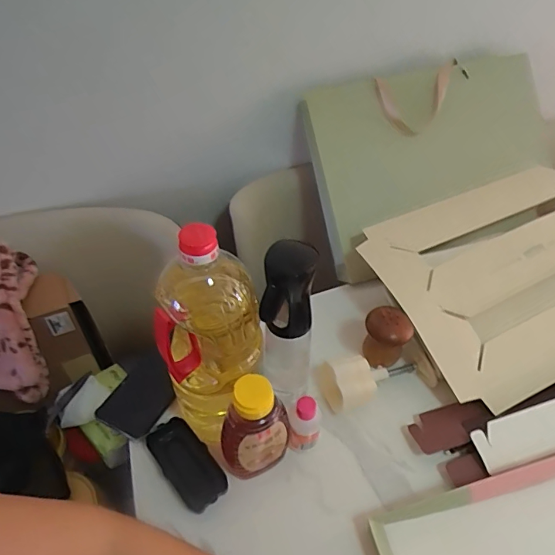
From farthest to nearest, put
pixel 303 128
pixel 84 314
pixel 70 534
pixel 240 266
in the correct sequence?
pixel 303 128 → pixel 84 314 → pixel 240 266 → pixel 70 534

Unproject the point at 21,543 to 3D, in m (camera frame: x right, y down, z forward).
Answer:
(-0.175, 0.181, 0.306)

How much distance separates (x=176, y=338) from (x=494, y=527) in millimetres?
455

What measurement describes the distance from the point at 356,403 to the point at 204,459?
0.203 metres

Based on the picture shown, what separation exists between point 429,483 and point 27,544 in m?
0.415

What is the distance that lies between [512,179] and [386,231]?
10.31 inches

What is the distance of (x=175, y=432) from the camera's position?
55.7cm

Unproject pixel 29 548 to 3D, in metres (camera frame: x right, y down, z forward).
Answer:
(-0.171, 0.186, 0.308)

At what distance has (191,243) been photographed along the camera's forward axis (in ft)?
1.307

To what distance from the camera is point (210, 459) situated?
0.528 m

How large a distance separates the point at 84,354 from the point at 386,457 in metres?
0.486

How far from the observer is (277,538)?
1.589 feet

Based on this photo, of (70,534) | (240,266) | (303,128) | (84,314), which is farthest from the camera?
(303,128)

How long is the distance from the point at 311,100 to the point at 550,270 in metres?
0.435

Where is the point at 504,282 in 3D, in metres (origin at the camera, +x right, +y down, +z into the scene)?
(0.311, 0.007, 0.614)

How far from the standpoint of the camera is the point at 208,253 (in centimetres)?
39.8

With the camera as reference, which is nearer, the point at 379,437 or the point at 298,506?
the point at 298,506

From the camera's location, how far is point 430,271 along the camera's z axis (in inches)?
24.89

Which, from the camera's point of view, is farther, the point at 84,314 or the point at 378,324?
the point at 84,314

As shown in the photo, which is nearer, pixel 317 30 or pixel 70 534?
pixel 70 534

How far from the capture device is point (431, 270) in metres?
0.633

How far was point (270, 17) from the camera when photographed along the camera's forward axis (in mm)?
510

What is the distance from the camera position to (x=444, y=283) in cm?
62.3
